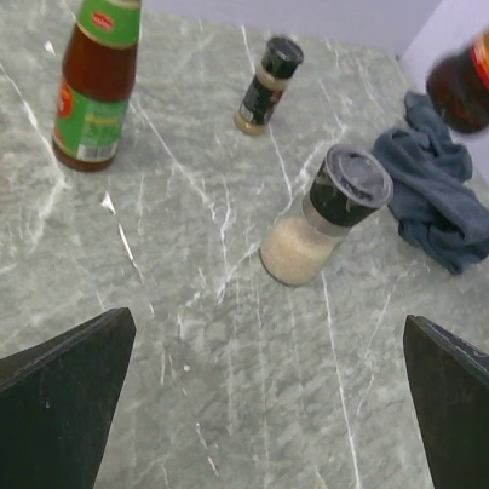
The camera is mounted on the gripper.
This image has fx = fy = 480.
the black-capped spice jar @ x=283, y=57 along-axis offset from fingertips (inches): 14.9
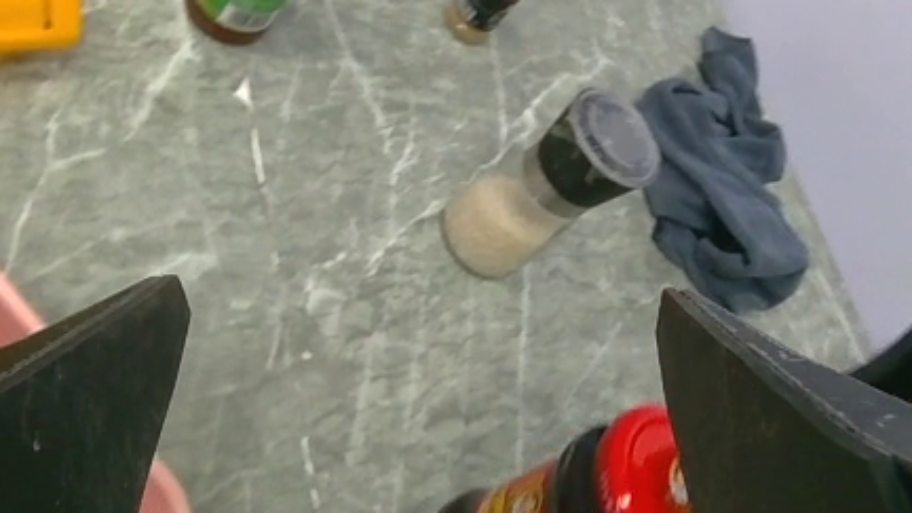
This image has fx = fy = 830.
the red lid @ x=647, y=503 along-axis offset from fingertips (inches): 0.8
